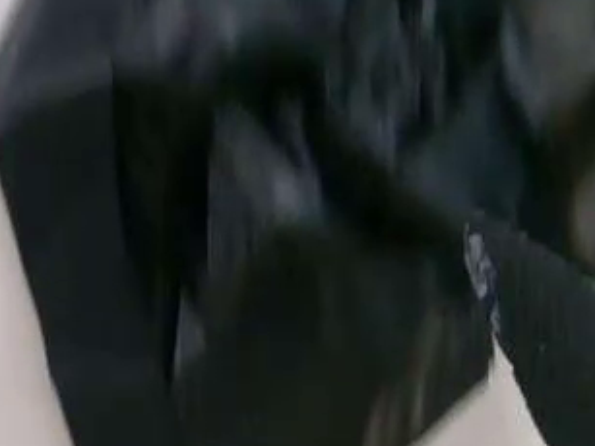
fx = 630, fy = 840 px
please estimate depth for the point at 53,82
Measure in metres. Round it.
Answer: 0.27
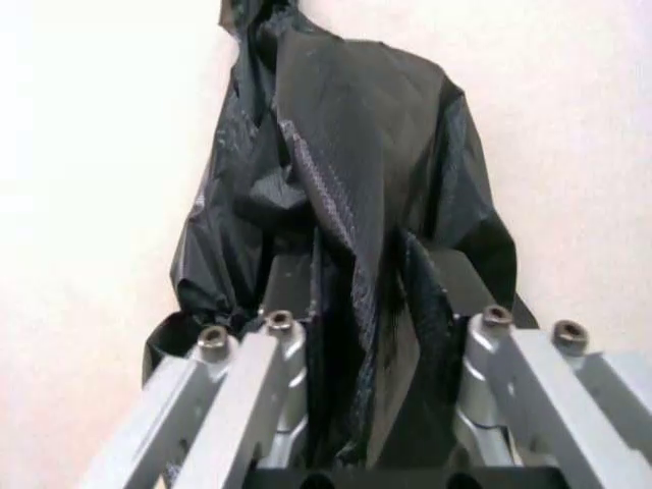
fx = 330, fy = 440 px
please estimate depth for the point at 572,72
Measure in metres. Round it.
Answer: 0.23
